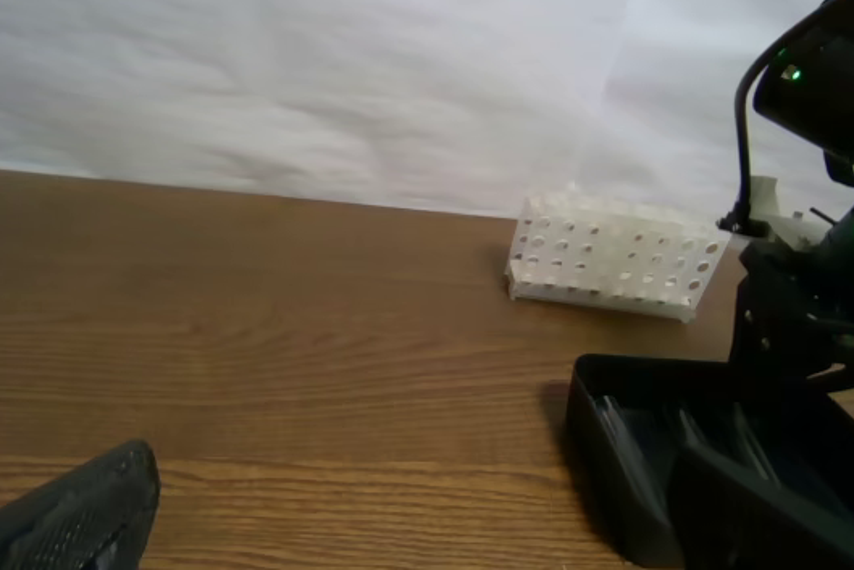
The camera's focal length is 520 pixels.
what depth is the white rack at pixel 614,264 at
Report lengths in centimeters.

It's 48.6 centimeters away.

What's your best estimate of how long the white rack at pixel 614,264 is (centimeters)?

around 19.3 centimeters

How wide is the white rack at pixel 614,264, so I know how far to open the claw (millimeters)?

Just about 100 millimeters.

